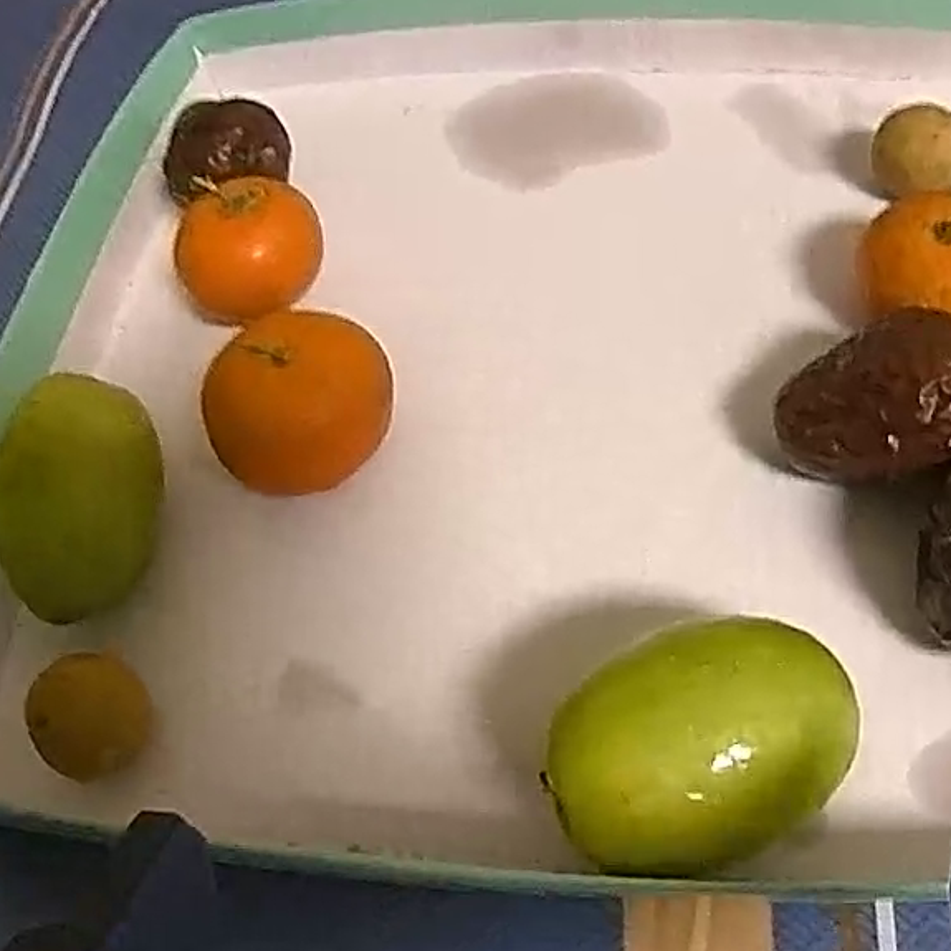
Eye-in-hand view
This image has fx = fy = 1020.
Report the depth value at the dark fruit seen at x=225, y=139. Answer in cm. Roughly 22.6 cm
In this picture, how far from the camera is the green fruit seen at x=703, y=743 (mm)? Roughly 143 mm
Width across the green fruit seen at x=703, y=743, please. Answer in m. Roughly 0.048 m
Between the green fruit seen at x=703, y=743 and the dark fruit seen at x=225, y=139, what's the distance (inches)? Roughly 7.3 in
